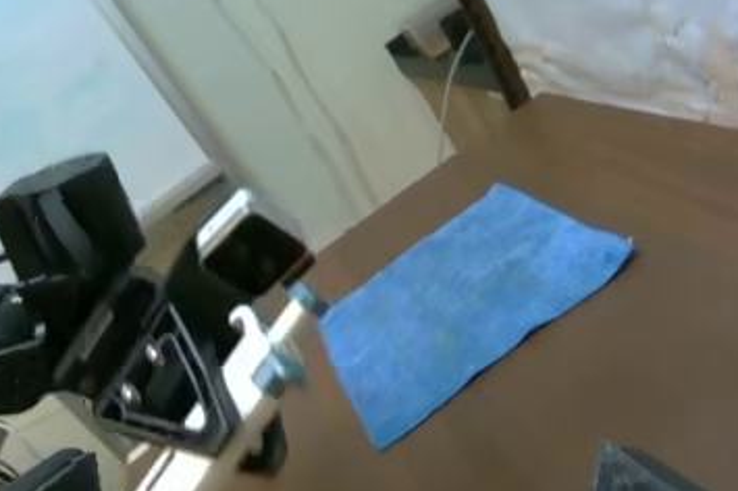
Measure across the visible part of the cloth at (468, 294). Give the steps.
True size ≈ 30.8 cm
Opposite edges: (345, 388), (571, 218)
Size in the image = √((571 - 345)² + (388 - 218)²) = 283 px
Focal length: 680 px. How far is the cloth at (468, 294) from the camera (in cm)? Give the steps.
Depth = focal length × true size / size in the image = 680 × 30.8 / 283 = 74.0 cm
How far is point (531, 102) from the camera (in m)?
1.081
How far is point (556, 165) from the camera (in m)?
0.873
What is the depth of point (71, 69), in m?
1.494
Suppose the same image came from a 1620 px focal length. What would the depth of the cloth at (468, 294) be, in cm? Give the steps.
Depth = focal length × true size / size in the image = 1620 × 30.8 / 283 = 176.3 cm
